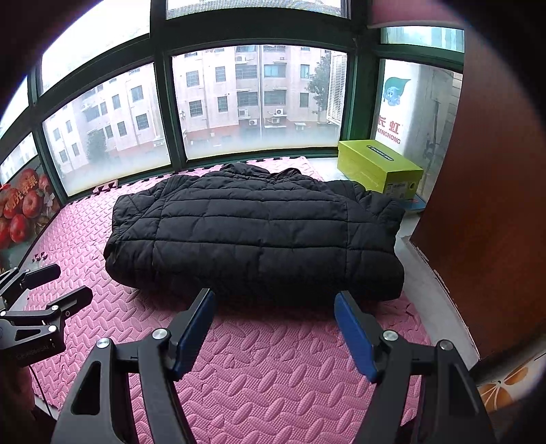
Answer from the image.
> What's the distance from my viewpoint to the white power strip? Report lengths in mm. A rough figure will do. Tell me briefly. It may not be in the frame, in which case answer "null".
null
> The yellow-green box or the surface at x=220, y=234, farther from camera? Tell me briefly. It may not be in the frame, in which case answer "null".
It's the yellow-green box.
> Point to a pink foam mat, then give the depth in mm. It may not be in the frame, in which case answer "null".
x=273, y=358, 195 mm
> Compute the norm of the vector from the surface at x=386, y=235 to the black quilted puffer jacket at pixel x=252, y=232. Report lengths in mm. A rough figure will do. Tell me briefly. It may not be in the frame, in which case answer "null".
They're about 151 mm apart.
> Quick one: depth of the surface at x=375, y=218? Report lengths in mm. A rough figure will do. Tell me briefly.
The surface at x=375, y=218 sits about 233 mm away.
